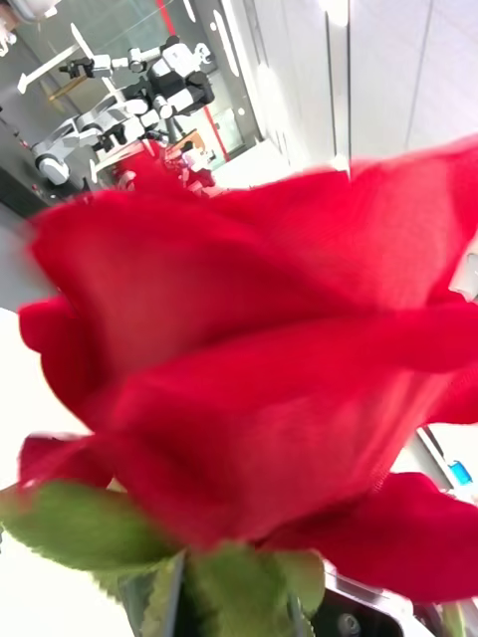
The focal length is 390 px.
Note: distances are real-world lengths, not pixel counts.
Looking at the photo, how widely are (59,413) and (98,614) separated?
236 millimetres

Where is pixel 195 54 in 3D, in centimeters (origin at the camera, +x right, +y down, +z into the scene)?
(-25.3, -162.7, 237.3)

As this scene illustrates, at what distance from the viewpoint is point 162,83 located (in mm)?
2348

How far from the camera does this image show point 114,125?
2.338 metres

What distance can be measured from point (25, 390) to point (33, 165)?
2523 millimetres

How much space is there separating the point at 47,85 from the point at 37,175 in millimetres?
3068

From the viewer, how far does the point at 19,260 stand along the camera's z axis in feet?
6.919

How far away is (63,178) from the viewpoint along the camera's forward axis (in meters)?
2.518

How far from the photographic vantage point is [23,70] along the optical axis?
3950mm

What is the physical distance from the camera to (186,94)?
7.754ft

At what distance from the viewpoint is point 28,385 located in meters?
0.493

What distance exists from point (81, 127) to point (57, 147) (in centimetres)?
19.5

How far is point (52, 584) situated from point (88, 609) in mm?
53

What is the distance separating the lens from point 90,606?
398 mm

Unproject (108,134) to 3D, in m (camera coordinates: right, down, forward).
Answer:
(-0.785, -1.123, 2.363)

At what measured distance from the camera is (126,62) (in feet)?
8.310

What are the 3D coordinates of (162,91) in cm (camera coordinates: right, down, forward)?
(-44.9, -138.4, 234.9)

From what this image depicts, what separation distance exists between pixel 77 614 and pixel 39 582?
0.181 ft
